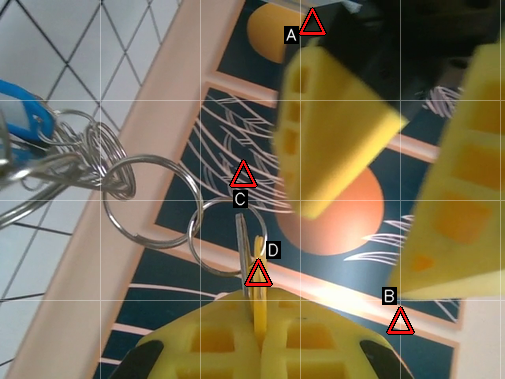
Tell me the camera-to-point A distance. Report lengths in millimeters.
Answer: 115 millimeters
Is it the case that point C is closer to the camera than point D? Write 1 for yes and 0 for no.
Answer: 0
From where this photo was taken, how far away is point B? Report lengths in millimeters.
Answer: 588 millimeters
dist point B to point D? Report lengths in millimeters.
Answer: 630 millimeters
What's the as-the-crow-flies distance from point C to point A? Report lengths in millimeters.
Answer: 513 millimeters
